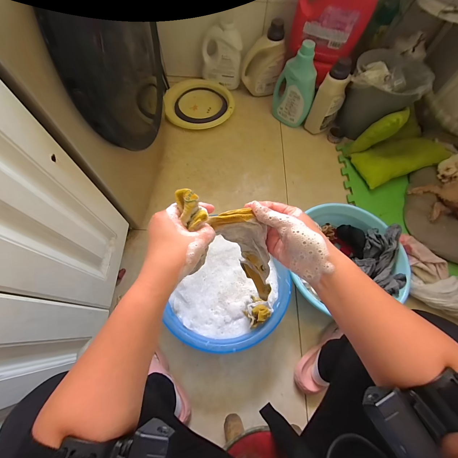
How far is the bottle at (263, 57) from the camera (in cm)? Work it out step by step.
Opposite edges: (281, 18), (251, 94)
Real size ≈ 35.5 cm
Size in pixels = √((281 − 251)² + (94 − 18)²) = 82 px
Focal length ≈ 230 px
Depth = focal length × real size / size in pixels = 230 × 35.5 / 82 = 99.6 cm
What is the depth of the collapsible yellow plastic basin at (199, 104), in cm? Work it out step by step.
Opposite edges: (164, 104), (234, 104)
Real size ≈ 32.4 cm
Size in pixels = 234 − 164 = 70 px
Depth = focal length × real size / size in pixels = 230 × 32.4 / 70 = 106.5 cm
